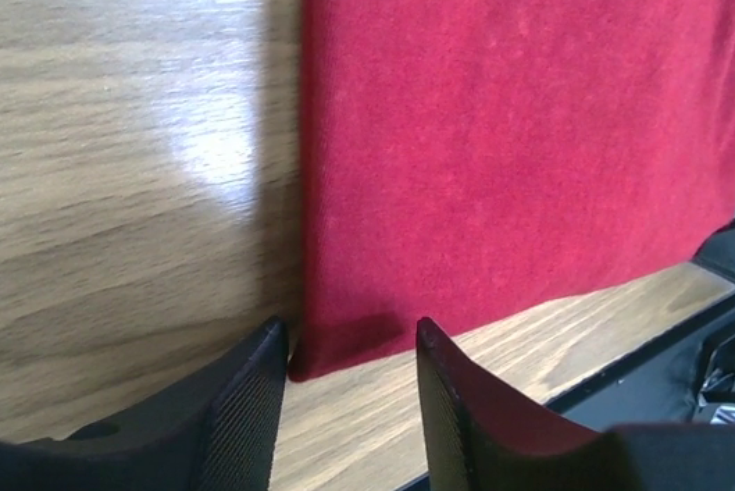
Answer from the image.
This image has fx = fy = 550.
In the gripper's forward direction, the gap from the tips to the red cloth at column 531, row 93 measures 0.06 meters.
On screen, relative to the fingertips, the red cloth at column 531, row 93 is higher.
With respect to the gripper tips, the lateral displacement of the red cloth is 0.06 meters right.
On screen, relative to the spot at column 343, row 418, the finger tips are higher.
